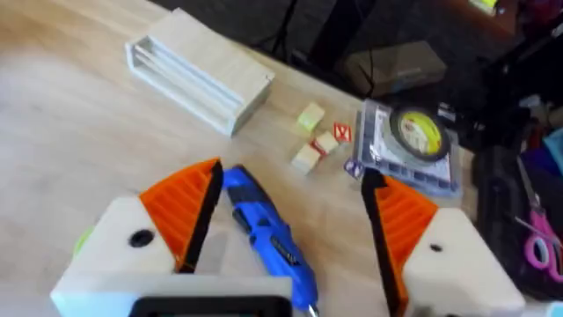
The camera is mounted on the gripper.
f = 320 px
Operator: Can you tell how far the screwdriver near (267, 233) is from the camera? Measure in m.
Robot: 0.399 m
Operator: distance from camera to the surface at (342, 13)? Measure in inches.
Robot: 56.0 in
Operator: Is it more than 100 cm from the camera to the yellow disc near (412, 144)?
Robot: no
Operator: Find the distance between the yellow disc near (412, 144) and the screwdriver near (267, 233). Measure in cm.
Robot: 29.5 cm
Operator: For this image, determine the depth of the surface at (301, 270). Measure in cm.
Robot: 38.8 cm
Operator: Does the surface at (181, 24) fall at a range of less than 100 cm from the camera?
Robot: yes
